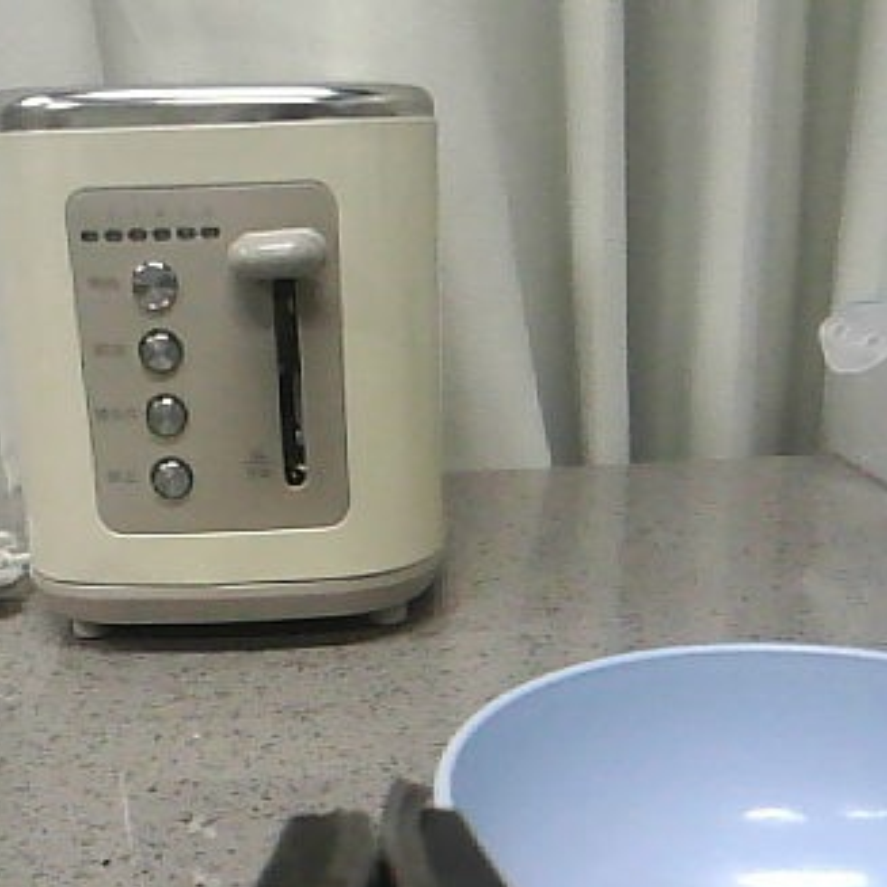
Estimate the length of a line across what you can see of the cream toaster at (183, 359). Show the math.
Real size ≈ 14.1 cm
Edge pixels: (12, 364), (441, 353)
Size in pixels = √((441 − 12)² + (364 − 353)²) = 429 px
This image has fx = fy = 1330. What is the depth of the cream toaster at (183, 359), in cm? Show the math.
Depth = focal length × real size / size in pixels = 1330 × 14.1 / 429 = 43.7 cm
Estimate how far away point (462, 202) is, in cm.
66.6
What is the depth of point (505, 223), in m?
0.671
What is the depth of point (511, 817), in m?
0.267
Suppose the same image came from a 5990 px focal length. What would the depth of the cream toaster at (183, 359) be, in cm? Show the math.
Depth = focal length × real size / size in pixels = 5990 × 14.1 / 429 = 196.9 cm
